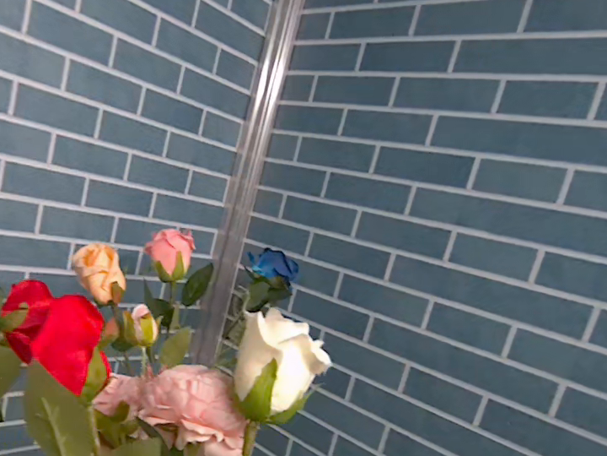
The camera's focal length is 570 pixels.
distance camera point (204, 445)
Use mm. Its depth is about 330 millimeters.
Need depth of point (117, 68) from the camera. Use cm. Close to 71 centimeters.
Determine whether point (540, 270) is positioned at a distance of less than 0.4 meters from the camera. Nope.
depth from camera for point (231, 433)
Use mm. Somewhere near 331 millimeters.
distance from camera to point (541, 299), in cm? 73 centimeters.
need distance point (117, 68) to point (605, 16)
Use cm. Estimated: 52 centimeters.
